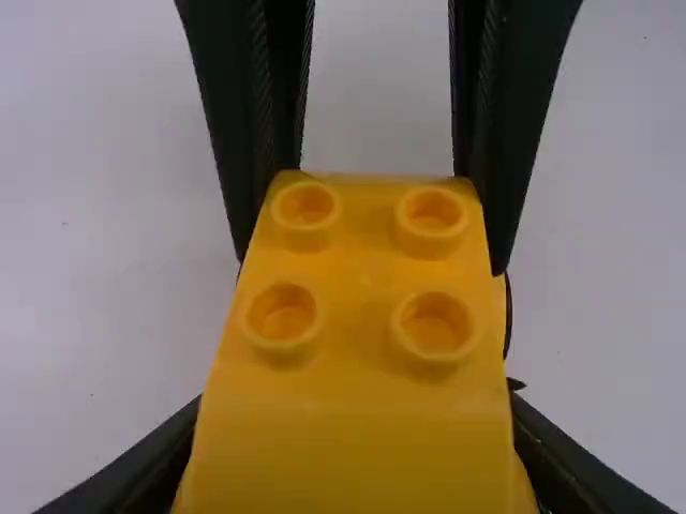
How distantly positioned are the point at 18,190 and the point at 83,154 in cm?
2.5

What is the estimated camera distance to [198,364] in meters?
0.109

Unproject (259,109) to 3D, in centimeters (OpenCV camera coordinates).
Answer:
(-1.4, -2.2, 6.1)

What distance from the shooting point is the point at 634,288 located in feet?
0.399

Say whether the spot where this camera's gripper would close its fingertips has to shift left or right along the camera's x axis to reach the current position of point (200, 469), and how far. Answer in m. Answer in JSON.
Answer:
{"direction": "left", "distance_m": 0.017}

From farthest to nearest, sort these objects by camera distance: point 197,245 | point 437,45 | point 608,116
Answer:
point 437,45 → point 608,116 → point 197,245

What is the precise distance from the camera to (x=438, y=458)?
4.4 cm

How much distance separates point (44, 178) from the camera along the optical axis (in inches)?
5.98

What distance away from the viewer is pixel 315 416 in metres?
0.046

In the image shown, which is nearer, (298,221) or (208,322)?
(298,221)

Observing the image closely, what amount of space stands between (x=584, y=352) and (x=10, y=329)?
0.158m

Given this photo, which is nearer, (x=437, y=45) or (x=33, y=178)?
(x=33, y=178)

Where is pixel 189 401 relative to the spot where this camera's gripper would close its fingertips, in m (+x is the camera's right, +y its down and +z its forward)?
(-0.041, 0.001, 0.009)

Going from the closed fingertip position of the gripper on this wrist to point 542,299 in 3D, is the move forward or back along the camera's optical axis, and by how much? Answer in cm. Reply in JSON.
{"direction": "forward", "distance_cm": 2.5}

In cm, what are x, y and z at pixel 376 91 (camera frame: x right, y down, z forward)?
(1.1, -7.3, 18.0)

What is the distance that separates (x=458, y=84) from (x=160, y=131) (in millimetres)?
131

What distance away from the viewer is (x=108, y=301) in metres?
0.121

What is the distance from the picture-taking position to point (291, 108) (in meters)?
0.078

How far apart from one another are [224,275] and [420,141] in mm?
89

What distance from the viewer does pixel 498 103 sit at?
0.057 meters

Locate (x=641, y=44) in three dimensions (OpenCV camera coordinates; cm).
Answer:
(14.0, -10.5, 20.1)

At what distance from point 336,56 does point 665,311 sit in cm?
16.8

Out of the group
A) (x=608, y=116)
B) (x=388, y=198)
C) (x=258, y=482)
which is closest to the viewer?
(x=258, y=482)

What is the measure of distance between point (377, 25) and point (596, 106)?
0.114 metres

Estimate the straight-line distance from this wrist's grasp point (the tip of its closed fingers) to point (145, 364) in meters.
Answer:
0.057

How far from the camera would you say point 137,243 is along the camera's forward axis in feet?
0.437

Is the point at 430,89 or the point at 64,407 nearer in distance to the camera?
the point at 64,407
